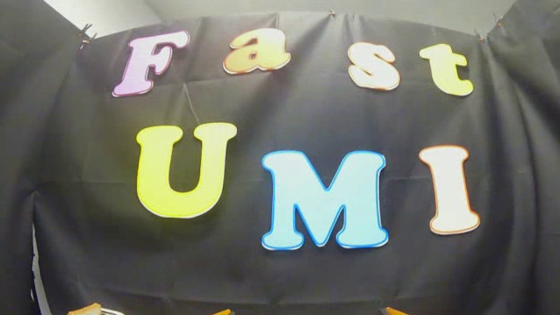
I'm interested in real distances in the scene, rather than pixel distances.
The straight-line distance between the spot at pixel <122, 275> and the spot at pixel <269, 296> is 0.449 m.
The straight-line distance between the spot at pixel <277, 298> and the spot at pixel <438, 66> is 0.985 m.
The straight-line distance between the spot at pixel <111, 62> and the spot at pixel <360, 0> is 1.578 m.
